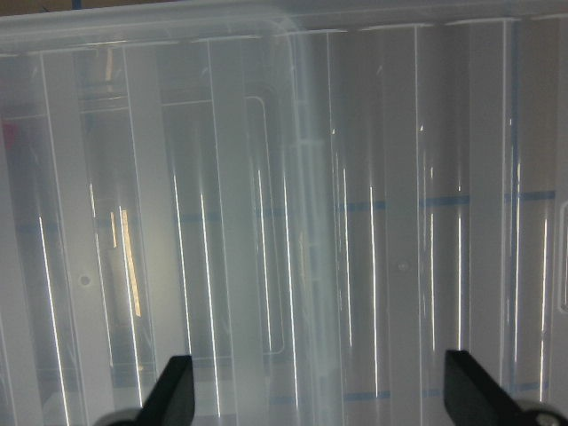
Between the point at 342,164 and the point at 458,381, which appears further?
the point at 342,164

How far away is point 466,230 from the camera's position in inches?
19.28

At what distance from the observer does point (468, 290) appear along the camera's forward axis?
0.499m

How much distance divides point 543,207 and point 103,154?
51.8 cm

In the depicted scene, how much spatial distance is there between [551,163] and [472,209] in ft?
0.342

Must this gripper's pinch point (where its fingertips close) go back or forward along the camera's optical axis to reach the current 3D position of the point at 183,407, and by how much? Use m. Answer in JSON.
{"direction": "back", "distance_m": 0.029}

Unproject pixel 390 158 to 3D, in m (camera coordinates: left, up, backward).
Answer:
(-0.121, 0.063, -0.479)

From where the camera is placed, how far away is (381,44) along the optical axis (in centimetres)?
46.3

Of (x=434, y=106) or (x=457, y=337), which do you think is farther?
(x=457, y=337)

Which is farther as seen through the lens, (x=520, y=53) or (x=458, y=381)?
(x=520, y=53)

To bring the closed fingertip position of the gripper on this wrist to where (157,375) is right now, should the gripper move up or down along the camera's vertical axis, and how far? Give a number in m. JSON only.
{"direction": "down", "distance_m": 0.144}

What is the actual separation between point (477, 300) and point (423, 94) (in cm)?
25.5

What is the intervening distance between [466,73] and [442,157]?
9.7 cm

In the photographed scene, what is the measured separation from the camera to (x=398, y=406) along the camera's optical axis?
0.519 meters

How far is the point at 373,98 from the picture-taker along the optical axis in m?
0.471

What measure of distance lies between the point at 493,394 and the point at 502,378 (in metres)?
0.479

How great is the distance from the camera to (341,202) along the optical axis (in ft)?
1.597

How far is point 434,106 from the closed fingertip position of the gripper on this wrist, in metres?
0.392

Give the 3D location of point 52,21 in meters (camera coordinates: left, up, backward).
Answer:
(0.175, 0.144, -0.308)

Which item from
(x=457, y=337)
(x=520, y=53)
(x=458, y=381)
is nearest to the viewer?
(x=458, y=381)

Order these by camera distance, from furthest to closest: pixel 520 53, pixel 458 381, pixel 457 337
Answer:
pixel 457 337, pixel 520 53, pixel 458 381

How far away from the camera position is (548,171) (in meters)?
0.480

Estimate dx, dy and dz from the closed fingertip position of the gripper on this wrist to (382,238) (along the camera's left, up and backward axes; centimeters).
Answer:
(-10.3, 2.8, -33.2)

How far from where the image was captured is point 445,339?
0.508 m

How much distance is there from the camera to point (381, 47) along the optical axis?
46.3cm

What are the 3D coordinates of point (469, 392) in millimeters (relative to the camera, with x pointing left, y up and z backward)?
(-56, -54, -125)

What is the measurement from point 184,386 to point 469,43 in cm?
47.5
